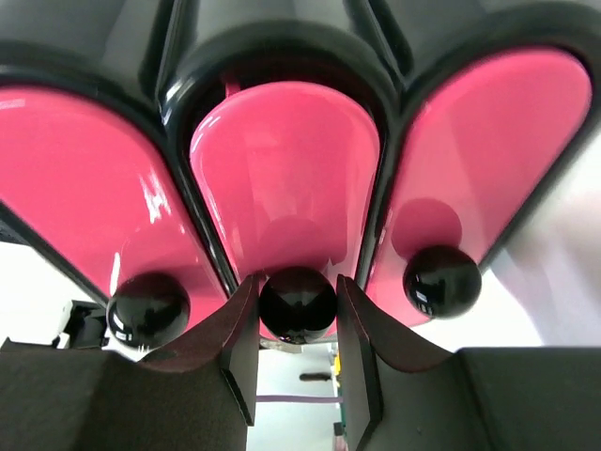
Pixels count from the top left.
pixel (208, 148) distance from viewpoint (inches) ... 3.7
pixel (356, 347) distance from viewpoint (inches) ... 3.3
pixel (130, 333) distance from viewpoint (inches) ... 5.4
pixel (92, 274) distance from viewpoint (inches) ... 5.5
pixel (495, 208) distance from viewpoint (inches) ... 5.1
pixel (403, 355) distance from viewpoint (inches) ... 2.8
